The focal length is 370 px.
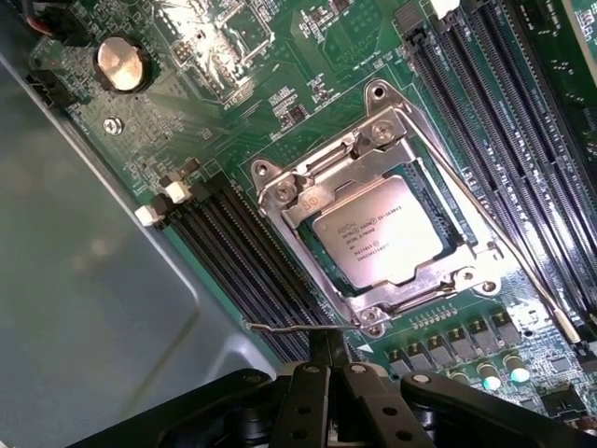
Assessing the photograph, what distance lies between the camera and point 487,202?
0.14 m

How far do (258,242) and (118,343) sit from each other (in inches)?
2.76

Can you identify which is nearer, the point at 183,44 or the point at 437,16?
the point at 437,16

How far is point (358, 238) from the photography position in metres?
0.15

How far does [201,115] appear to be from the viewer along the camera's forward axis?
15.3 centimetres

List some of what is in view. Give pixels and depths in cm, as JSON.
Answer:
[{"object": "grey case wall", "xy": [84, 309], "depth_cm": 13.4}, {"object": "thin metal lever", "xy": [299, 328], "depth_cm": 18.1}, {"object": "socket", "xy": [309, 191], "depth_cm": 14.9}, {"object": "green motherboard", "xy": [280, 84], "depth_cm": 14.2}]

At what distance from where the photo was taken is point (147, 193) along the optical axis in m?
0.17

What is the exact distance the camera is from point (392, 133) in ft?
0.44

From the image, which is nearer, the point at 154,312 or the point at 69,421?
the point at 69,421

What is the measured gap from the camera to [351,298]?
0.17 meters

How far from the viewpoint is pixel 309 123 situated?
14.6 cm

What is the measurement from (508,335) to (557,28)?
12.1cm

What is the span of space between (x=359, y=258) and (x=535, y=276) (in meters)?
0.07

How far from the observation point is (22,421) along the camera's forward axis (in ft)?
0.34

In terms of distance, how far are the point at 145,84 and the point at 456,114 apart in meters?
0.12

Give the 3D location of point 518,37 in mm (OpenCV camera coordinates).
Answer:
(70, -61, 116)

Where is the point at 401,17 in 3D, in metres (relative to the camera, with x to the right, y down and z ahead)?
(0.031, -0.063, 0.108)

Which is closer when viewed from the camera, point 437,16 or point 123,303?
point 437,16
